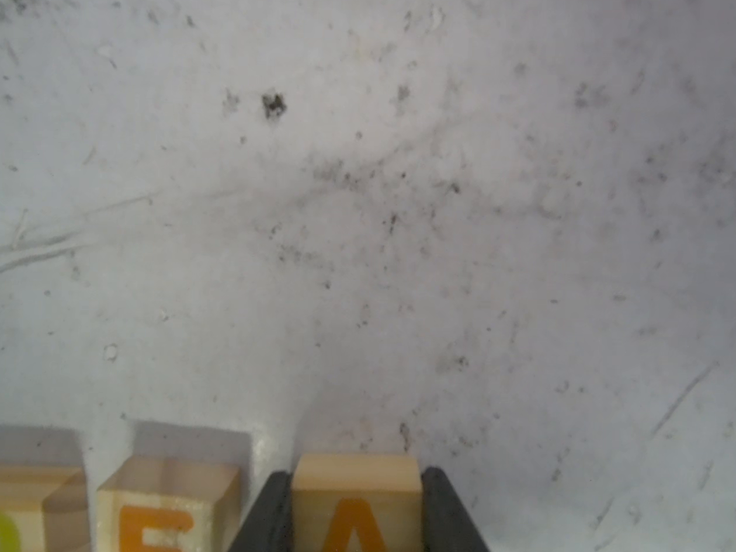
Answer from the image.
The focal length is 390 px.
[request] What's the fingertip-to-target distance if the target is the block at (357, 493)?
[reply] 0.9 cm
